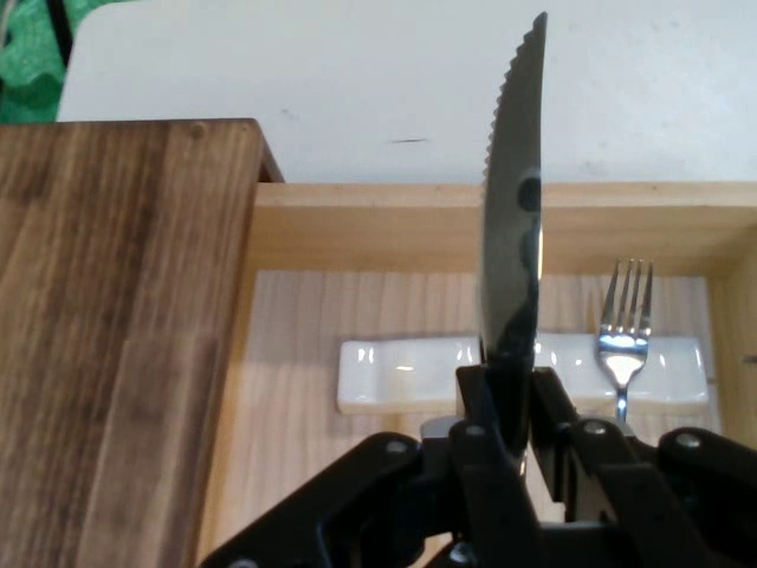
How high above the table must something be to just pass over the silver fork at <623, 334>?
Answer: 56 mm.
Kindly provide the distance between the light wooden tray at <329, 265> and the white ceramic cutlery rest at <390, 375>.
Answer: 89 mm.
